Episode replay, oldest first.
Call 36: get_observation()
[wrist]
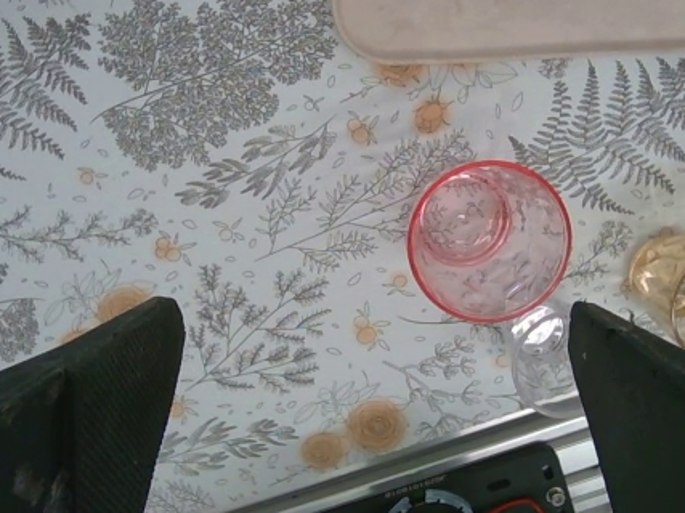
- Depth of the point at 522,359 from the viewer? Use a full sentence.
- The distance between the lens and the point at 522,359 is 0.403 metres.
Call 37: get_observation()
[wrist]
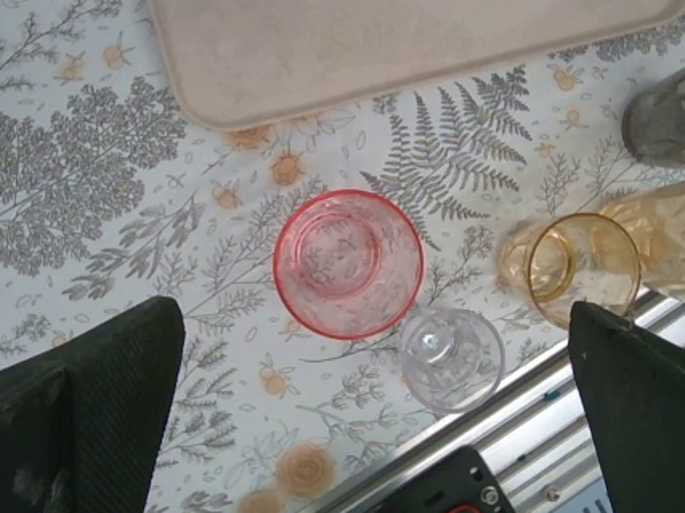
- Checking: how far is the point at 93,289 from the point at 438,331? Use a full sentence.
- The point at 93,289 and the point at 438,331 sit about 0.236 metres from each other.
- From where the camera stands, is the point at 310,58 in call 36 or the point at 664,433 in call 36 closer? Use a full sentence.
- Comparing the point at 310,58 in call 36 and the point at 664,433 in call 36, the smaller distance from the camera belongs to the point at 664,433 in call 36.
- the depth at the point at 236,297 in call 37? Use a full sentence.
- The point at 236,297 in call 37 lies at roughly 0.434 metres from the camera.
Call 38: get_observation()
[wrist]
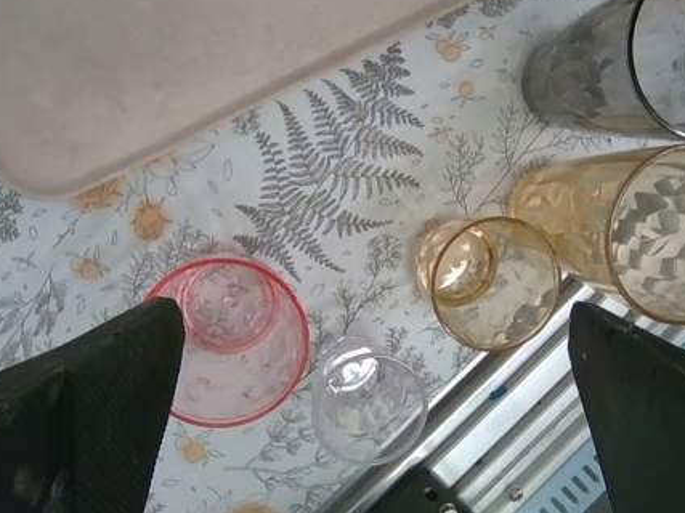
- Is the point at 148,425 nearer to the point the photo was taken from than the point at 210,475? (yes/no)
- yes
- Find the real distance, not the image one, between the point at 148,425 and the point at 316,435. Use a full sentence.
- The Euclidean distance from the point at 148,425 to the point at 316,435 measures 0.296 metres.
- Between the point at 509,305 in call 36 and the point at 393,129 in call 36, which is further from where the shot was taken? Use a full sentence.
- Between the point at 509,305 in call 36 and the point at 393,129 in call 36, the one that lies farther from the camera is the point at 393,129 in call 36.
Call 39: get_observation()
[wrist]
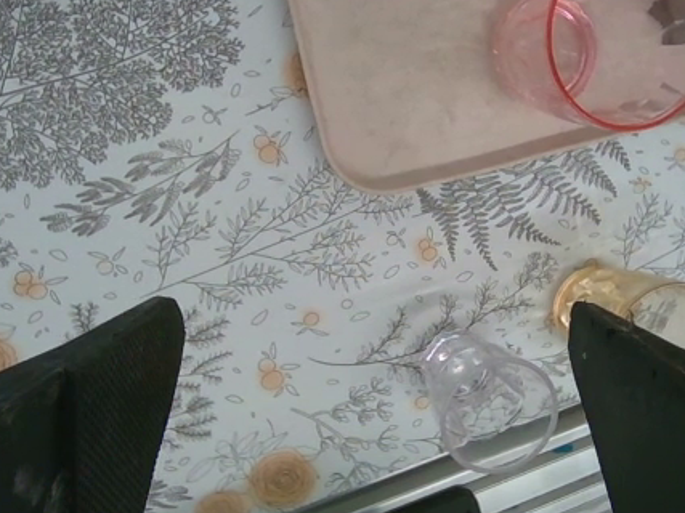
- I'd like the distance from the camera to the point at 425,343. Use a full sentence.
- The depth of the point at 425,343 is 0.383 metres.
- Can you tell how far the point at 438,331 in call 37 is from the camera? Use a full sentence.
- From the lens, the point at 438,331 in call 37 is about 0.445 metres away.
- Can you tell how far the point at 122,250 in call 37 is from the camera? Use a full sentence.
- The point at 122,250 in call 37 is at a depth of 0.425 metres.
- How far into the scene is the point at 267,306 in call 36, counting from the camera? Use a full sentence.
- The point at 267,306 in call 36 lies at roughly 0.419 metres from the camera.
